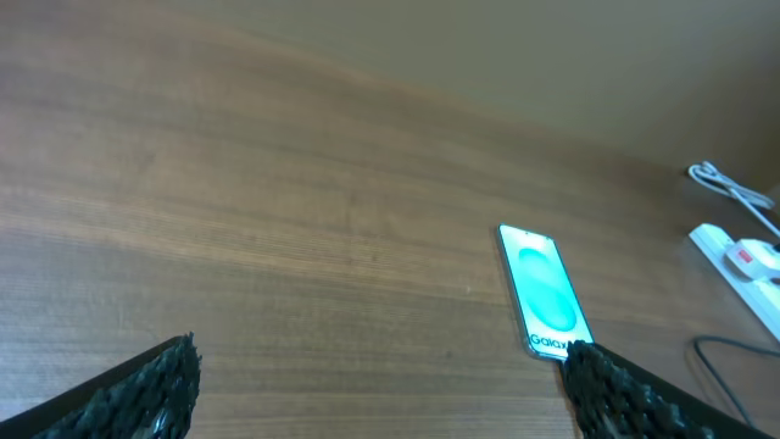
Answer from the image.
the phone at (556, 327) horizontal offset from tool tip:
Right by 5.6 in.
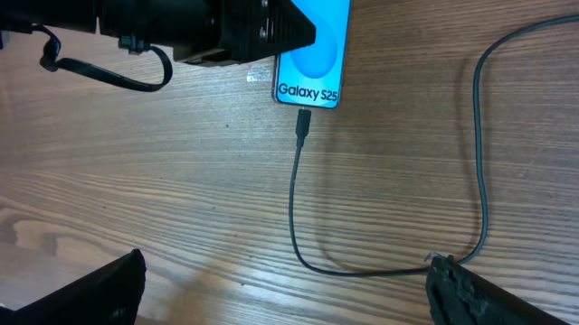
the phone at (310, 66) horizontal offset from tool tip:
Right by 0.8 in.
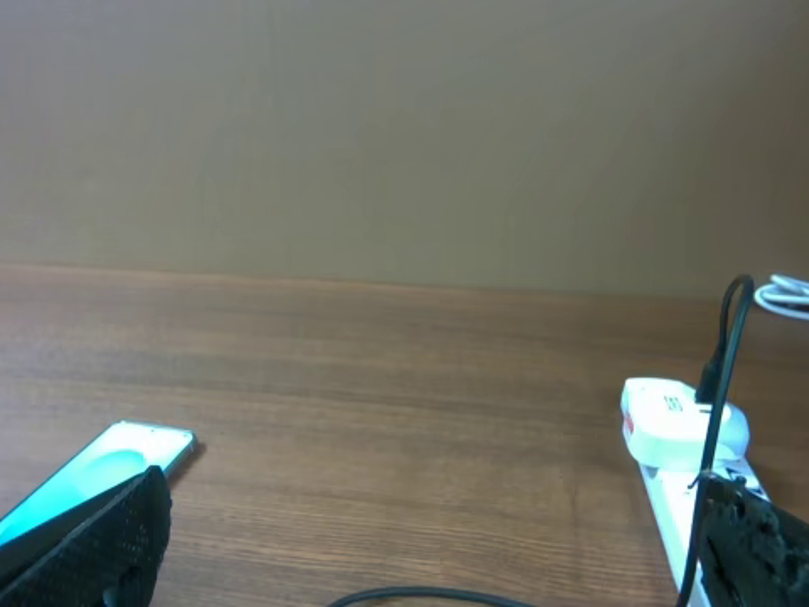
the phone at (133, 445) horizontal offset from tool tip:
Left by 8.1 in.
